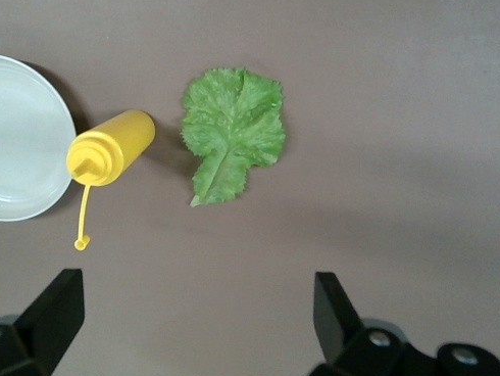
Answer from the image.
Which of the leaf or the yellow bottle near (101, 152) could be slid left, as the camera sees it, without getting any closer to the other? the yellow bottle
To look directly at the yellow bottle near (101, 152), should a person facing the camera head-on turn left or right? right
